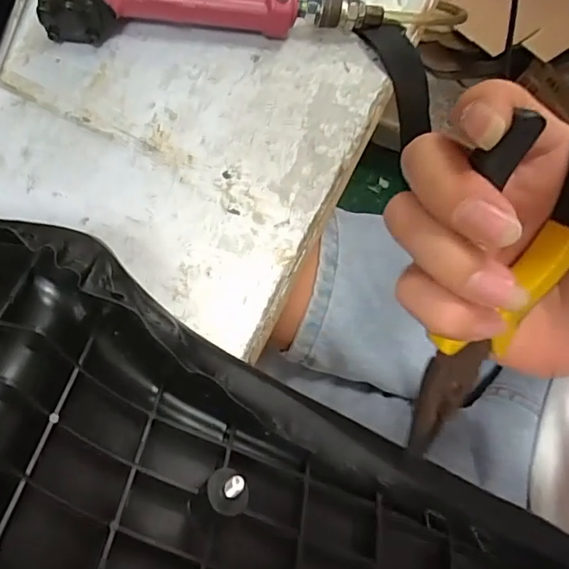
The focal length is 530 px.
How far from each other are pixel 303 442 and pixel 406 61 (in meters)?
0.306

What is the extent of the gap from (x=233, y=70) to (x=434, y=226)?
0.832 feet

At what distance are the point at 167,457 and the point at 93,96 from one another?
0.258 meters

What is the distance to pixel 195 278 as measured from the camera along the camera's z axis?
0.335 metres

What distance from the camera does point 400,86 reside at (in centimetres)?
41.6

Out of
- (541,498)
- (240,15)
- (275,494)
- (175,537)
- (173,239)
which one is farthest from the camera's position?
(541,498)

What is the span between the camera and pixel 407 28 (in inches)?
16.64

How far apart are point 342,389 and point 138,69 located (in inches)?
12.56

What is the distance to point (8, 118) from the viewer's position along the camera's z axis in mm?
349

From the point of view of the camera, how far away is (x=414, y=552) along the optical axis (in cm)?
29.5

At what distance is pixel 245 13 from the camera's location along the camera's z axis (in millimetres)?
378

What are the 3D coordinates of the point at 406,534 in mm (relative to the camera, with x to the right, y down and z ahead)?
(56, 124, 298)

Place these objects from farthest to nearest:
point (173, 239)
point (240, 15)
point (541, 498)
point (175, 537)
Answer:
point (541, 498), point (240, 15), point (173, 239), point (175, 537)

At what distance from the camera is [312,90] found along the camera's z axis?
39.9 centimetres

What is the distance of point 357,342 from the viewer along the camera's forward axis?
459 mm

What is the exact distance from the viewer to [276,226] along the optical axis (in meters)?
0.357

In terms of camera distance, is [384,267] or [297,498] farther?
[384,267]

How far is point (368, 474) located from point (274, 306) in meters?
0.109

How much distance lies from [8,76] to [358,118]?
267 millimetres

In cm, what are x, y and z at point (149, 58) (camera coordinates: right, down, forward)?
(-10.5, -17.5, 38.0)

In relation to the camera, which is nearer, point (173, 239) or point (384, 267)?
point (173, 239)

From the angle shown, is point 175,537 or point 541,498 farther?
point 541,498

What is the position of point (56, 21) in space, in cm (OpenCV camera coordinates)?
(-17.1, -19.7, 35.4)
